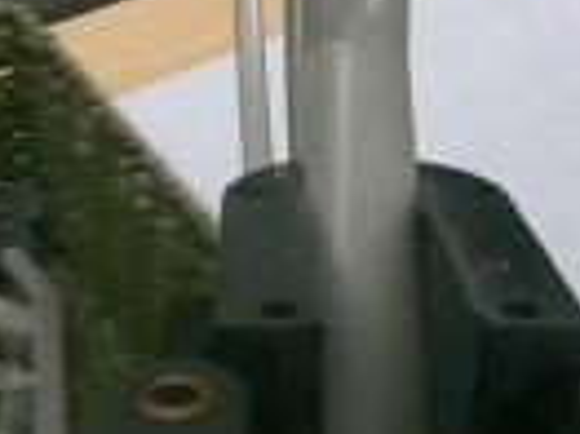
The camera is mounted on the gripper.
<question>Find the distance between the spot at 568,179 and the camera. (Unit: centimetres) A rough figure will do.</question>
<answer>47 cm</answer>
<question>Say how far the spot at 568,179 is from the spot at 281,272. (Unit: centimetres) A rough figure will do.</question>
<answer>41 cm</answer>
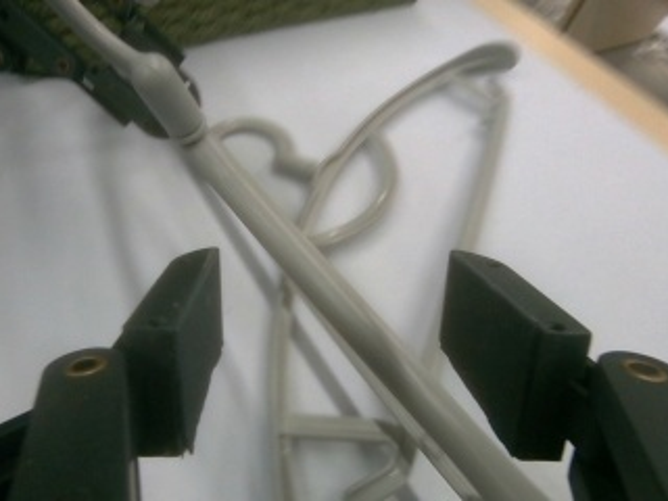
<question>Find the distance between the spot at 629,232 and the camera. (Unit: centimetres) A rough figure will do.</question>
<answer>32 cm</answer>
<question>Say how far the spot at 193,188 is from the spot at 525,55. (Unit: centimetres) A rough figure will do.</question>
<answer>34 cm</answer>
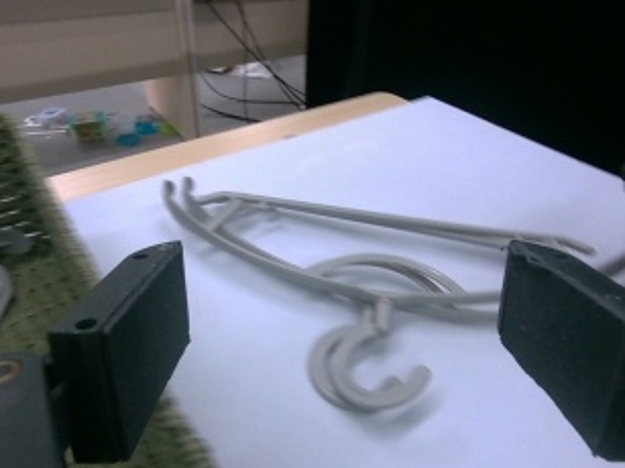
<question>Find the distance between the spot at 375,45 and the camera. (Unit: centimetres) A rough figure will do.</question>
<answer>139 cm</answer>
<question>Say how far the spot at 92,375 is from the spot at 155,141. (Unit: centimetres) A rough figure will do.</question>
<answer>197 cm</answer>
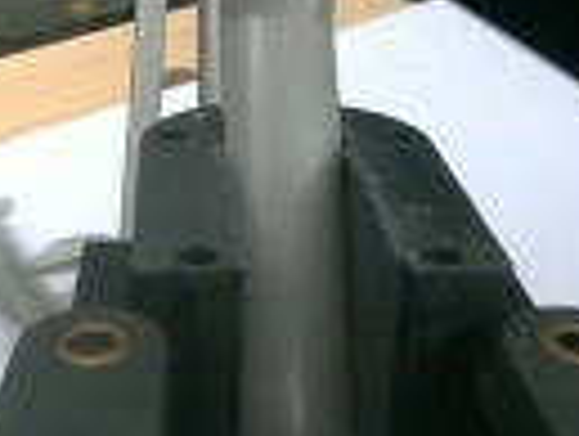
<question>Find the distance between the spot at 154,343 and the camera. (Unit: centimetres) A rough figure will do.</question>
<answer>7 cm</answer>
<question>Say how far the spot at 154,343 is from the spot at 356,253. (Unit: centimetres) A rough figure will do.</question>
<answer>3 cm</answer>
